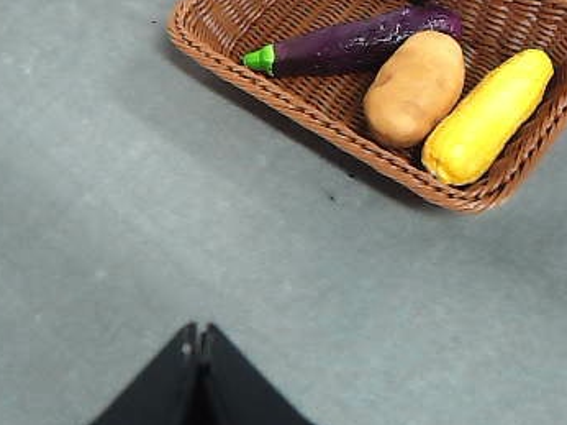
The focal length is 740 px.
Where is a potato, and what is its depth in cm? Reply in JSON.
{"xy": [418, 86], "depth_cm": 51.6}
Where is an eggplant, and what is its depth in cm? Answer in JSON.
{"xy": [356, 45], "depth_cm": 57.1}
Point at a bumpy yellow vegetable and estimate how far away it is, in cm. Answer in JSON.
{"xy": [466, 143], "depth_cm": 49.3}
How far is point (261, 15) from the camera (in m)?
0.659
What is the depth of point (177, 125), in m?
0.621
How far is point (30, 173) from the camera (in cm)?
62.3
